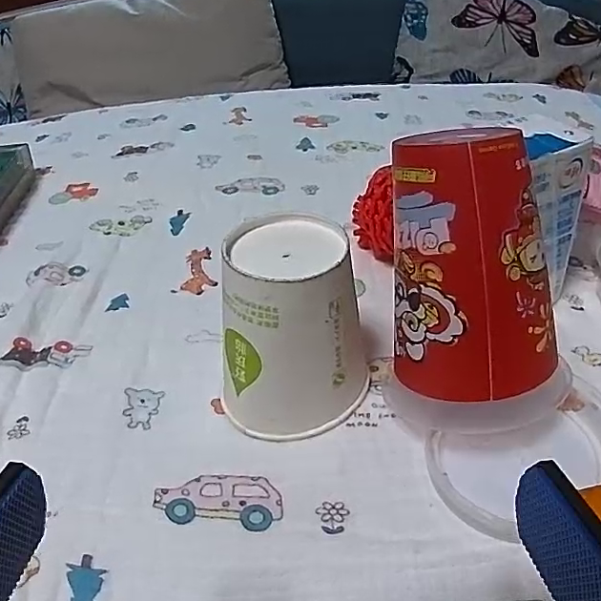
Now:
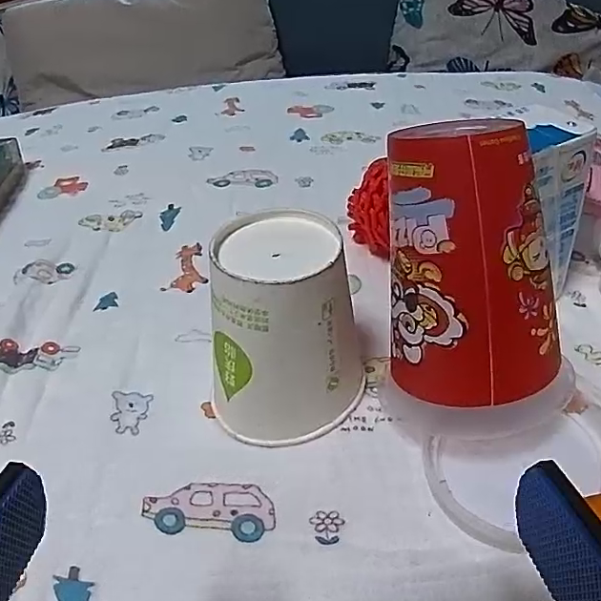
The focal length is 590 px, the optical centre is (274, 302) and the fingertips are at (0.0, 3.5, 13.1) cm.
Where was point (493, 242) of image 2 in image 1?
[491, 243]
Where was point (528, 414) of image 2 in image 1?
[525, 410]
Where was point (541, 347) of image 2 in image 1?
[538, 345]
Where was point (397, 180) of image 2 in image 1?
[400, 185]
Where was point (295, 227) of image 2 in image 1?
[303, 229]
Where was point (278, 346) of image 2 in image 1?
[287, 343]
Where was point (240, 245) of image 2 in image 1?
[251, 245]
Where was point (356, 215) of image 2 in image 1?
[361, 221]
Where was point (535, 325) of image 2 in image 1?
[532, 324]
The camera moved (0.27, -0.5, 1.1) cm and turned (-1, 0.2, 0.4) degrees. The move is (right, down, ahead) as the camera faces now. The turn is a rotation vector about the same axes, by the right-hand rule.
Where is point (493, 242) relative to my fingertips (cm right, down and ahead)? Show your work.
Match in image 1: (491, 243)
Lens distortion: small
With the camera's turn undone = (491, 243) rotated by (1, -0.2, -0.4) degrees = (489, 231)
Parallax in y = 231 − 242 = -11 px
Pixels from centre = 231 − 302 = -71 px
Depth = (focal length × move down − pixels from centre × move ahead) ÷ parallax = (590 × (-0.5) − (-71) × 1.1) ÷ (-11) = (-295 − (-78.1)) ÷ (-11) = -216.9 ÷ (-11) = 19.7 cm
Right of the camera ≈ 7.7 cm
Down from the camera ≈ -2.1 cm
Offset = (right, down, depth) − fingertips = (7.7, -2.1, 19.7) − (0.0, 3.5, 13.1) = (7.7, -5.6, 6.6) cm
Between the fingers? no
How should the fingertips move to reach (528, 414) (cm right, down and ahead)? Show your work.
Match in image 1: (525, 410)
Lens distortion: too large to triangulate
Estimated depth ≈ 21.7 cm
Right of the camera ≈ 10.1 cm
Down from the camera ≈ 4.5 cm
Offset = (right, down, depth) − fingertips = (10.1, 4.5, 21.7) − (0.0, 3.5, 13.1) = (10.1, 1.0, 8.6) cm
Between the fingers? no
